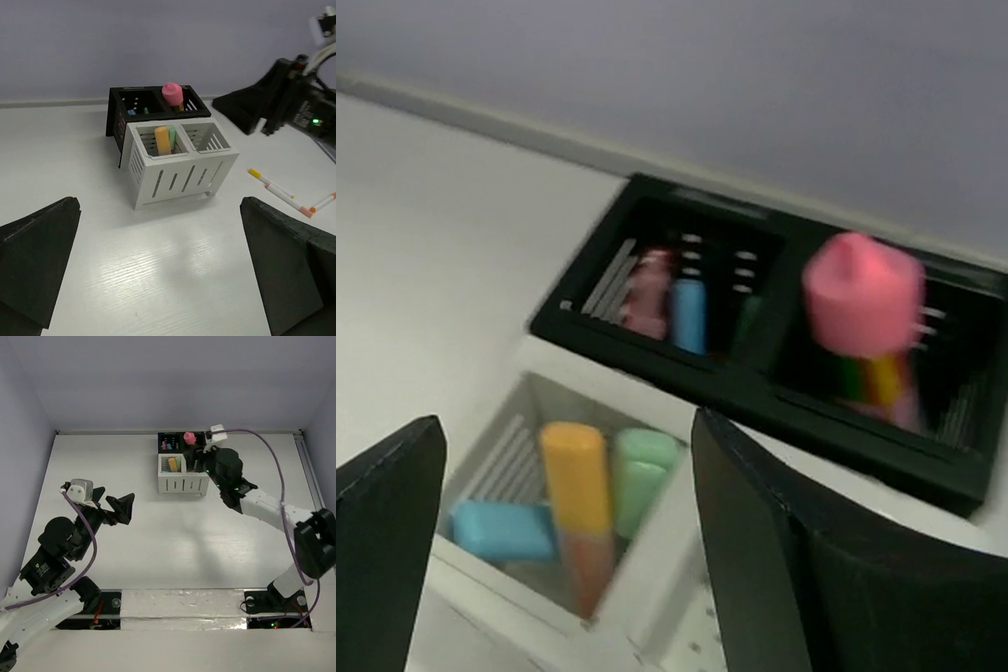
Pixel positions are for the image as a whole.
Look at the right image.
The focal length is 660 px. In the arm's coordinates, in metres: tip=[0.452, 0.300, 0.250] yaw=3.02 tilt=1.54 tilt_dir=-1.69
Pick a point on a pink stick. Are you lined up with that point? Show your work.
Pink stick: at (645, 289)
Where the gripper would land if it went straight down: (606, 567)
Gap right in the picture ~ 0.020 m
Gap up in the picture ~ 0.156 m
Picture right, in the arm's axes = (cos(yaw), sin(yaw)) = (cos(3.02), sin(3.02)) = (-0.993, 0.121)
Picture up, in the arm's axes = (-sin(yaw), cos(yaw)) = (-0.121, -0.993)
Move = gap right * picture right + gap up * picture up = 0.020 * (-0.993, 0.121) + 0.156 * (-0.121, -0.993) = (-0.039, -0.152) m
New position = tip + move = (0.452, 0.300) + (-0.039, -0.152) = (0.413, 0.148) m
Distance to move = sqrt((-0.039)**2 + (-0.152)**2) = 0.157 m
Lined up (within 0.02 m)? 0.157 >= 0.02, so no
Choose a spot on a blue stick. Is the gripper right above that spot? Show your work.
Blue stick: at (686, 316)
Where the gripper would land if it went straight down: (606, 567)
Gap right in the picture ~ 0.040 m
Gap up in the picture ~ 0.141 m
Picture right, in the arm's axes = (cos(yaw), sin(yaw)) = (cos(3.02), sin(3.02)) = (-0.993, 0.121)
Picture up, in the arm's axes = (-sin(yaw), cos(yaw)) = (-0.121, -0.993)
Move = gap right * picture right + gap up * picture up = 0.040 * (-0.993, 0.121) + 0.141 * (-0.121, -0.993) = (-0.057, -0.135) m
New position = tip + move = (0.452, 0.300) + (-0.057, -0.135) = (0.395, 0.165) m
Distance to move = sqrt((-0.057)**2 + (-0.135)**2) = 0.147 m
Lined up (within 0.02 m)? 0.147 >= 0.02, so no
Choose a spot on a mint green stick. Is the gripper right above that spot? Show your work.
Mint green stick: at (640, 470)
Where the gripper would land if it went straight down: (606, 567)
Gap right in the picture ~ 0.013 m
Gap up in the picture ~ 0.036 m
Picture right, in the arm's axes = (cos(yaw), sin(yaw)) = (cos(3.02), sin(3.02)) = (-0.993, 0.121)
Picture up, in the arm's axes = (-sin(yaw), cos(yaw)) = (-0.121, -0.993)
Move = gap right * picture right + gap up * picture up = 0.013 * (-0.993, 0.121) + 0.036 * (-0.121, -0.993) = (-0.017, -0.034) m
New position = tip + move = (0.452, 0.300) + (-0.017, -0.034) = (0.435, 0.266) m
Distance to move = sqrt((-0.017)**2 + (-0.034)**2) = 0.038 m
Lined up (within 0.02 m)? 0.038 >= 0.02, so no
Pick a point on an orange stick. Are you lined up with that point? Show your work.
Orange stick: at (582, 487)
Where the gripper would land if it went straight down: (606, 567)
Gap right in the picture ~ -0.008 m
Gap up in the picture ~ 0.030 m
Picture right, in the arm's axes = (cos(yaw), sin(yaw)) = (cos(3.02), sin(3.02)) = (-0.993, 0.121)
Picture up, in the arm's axes = (-sin(yaw), cos(yaw)) = (-0.121, -0.993)
Move = gap right * picture right + gap up * picture up = -0.008 * (-0.993, 0.121) + 0.030 * (-0.121, -0.993) = (0.004, -0.031) m
New position = tip + move = (0.452, 0.300) + (0.004, -0.031) = (0.456, 0.269) m
Distance to move = sqrt(0.004**2 + (-0.031)**2) = 0.031 m
Lined up (within 0.02 m)? 0.031 >= 0.02, so no
